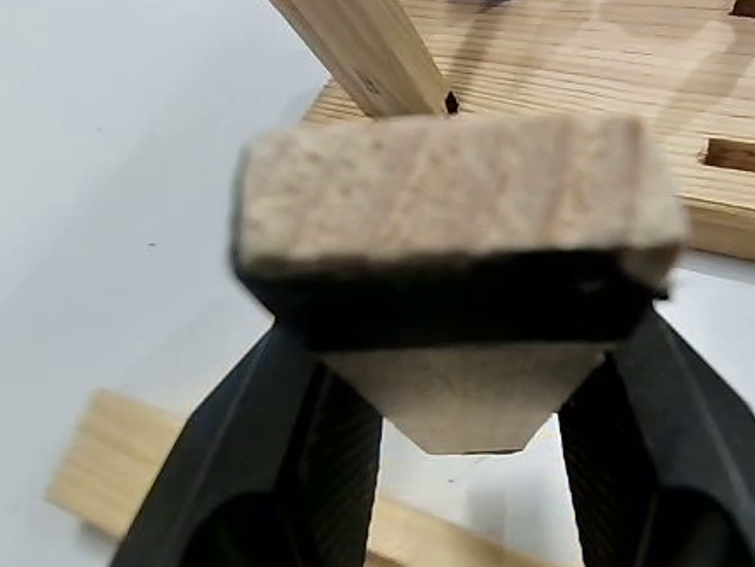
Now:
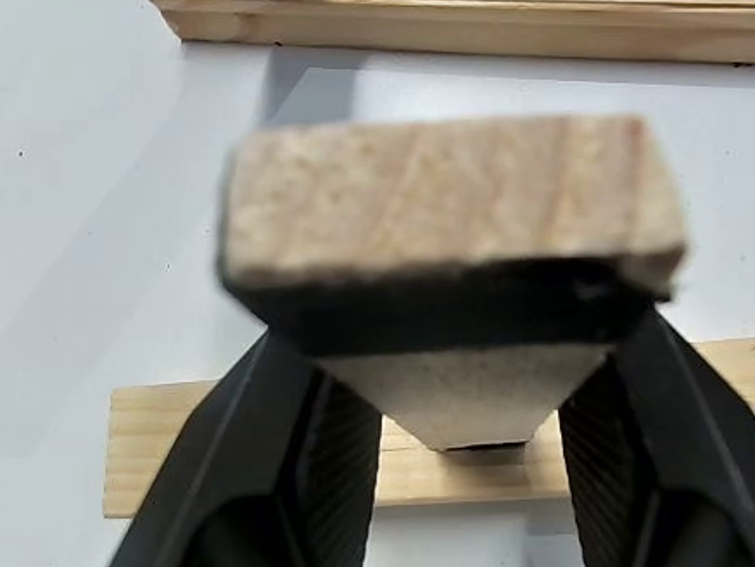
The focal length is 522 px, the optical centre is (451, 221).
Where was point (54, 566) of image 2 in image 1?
out of view
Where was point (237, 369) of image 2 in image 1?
on the gripper
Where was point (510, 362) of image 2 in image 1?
on the gripper
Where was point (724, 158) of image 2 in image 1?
out of view
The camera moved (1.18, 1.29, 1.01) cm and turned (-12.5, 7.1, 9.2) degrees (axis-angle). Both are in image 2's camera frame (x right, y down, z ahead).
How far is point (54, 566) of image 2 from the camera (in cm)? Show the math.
Match in image 1: out of view, so can't triangulate
Depth ≈ 14.2 cm
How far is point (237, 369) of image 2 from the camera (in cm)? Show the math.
Match in image 1: it moves with the camera, so can't triangulate
Depth ≈ 6.7 cm
